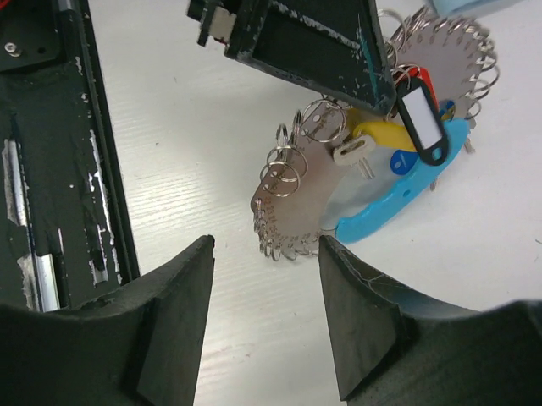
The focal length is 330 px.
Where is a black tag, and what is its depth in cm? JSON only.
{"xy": [418, 112], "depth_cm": 16.2}
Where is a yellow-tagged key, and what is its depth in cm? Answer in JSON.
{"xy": [388, 134], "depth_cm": 17.9}
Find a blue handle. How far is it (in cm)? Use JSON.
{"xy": [356, 227], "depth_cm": 24.1}
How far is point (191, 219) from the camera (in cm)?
25.6
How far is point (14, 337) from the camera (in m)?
0.036
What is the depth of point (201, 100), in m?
0.273
